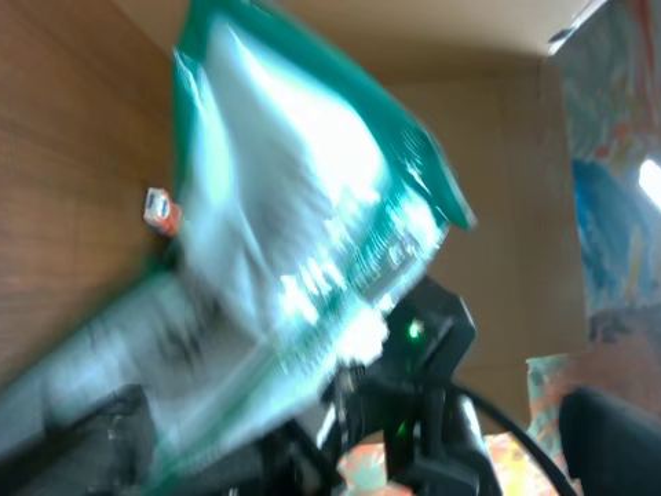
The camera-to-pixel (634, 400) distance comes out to 2.732 metres.
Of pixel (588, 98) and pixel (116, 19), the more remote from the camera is pixel (588, 98).
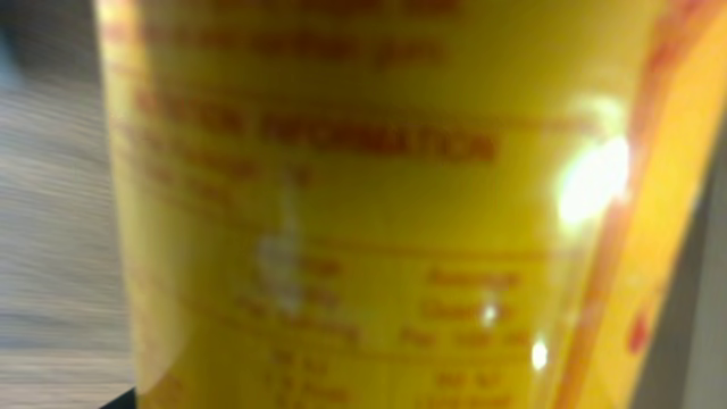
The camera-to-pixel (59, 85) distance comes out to 0.128 metres.
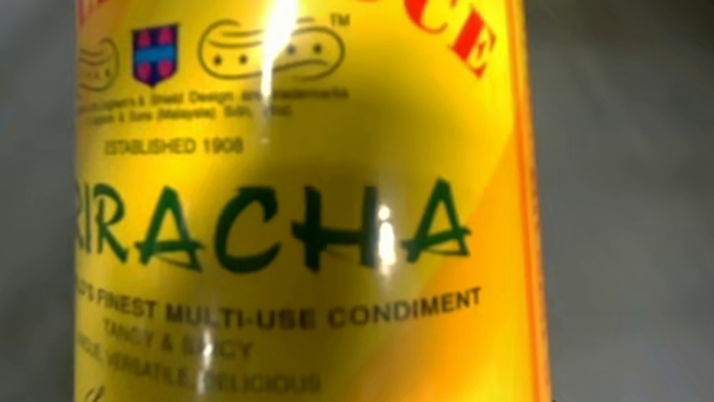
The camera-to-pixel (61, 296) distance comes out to 0.090 metres.
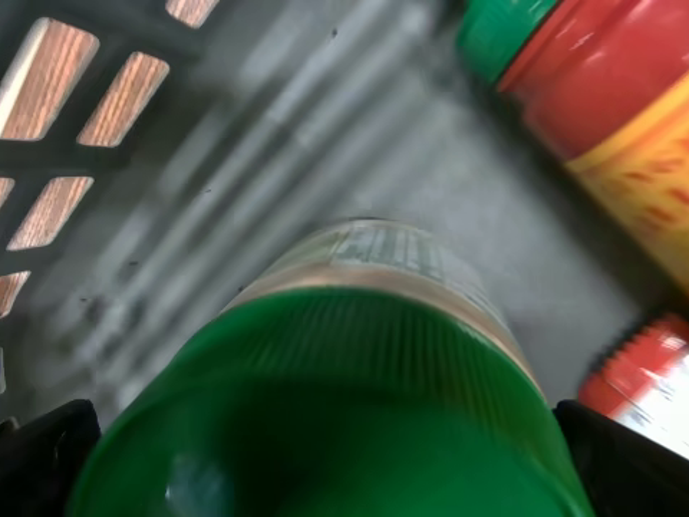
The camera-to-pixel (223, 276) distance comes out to 0.139 metres.
